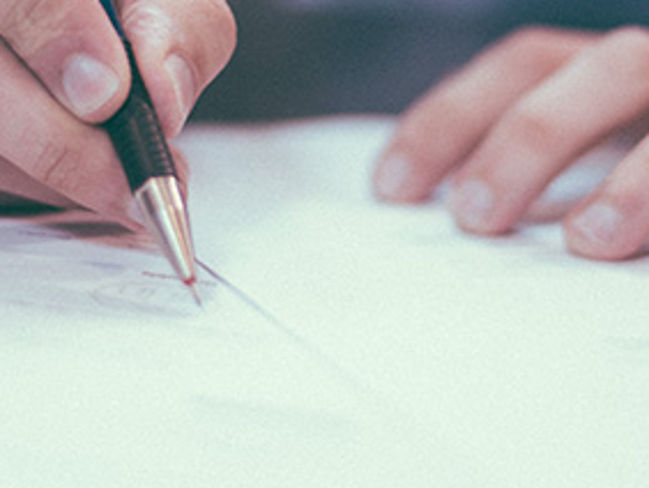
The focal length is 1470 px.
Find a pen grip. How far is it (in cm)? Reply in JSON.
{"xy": [139, 134], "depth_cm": 29.0}
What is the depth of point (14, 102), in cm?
29.5
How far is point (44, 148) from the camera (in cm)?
29.4
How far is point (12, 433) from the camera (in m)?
0.243
